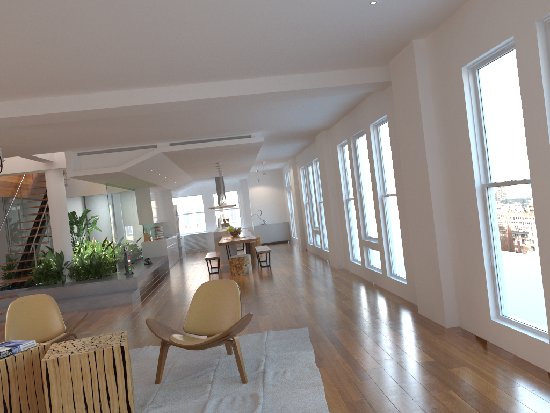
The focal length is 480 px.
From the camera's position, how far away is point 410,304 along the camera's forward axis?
5.72m

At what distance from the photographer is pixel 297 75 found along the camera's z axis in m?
5.33

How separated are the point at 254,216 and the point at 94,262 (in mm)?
9078

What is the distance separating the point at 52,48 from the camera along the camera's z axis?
3.75 m

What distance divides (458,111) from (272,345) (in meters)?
2.77

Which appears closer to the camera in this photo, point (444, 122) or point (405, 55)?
point (444, 122)

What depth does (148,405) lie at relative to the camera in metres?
3.50

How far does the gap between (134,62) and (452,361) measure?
369 centimetres

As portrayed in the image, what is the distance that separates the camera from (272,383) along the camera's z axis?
3682mm

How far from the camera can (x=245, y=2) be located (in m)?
3.32

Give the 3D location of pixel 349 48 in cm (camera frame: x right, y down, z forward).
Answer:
(72, -153, 463)

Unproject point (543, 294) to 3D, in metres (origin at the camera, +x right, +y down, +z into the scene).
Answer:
(1.91, 0.63, 3.39)

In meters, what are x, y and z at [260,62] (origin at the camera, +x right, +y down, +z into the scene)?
(-0.15, -1.43, 4.74)

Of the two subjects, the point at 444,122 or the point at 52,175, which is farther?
the point at 52,175

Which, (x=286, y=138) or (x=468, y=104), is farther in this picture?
(x=286, y=138)

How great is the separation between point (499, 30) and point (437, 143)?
4.47ft

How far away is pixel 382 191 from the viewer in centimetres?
665

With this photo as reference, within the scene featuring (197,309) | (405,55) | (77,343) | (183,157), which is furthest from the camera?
(183,157)

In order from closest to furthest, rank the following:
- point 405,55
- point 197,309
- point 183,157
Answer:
point 197,309
point 405,55
point 183,157

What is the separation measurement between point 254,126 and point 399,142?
315cm

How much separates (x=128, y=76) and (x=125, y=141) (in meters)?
3.28

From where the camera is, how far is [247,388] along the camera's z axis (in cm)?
364

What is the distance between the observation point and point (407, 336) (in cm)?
447
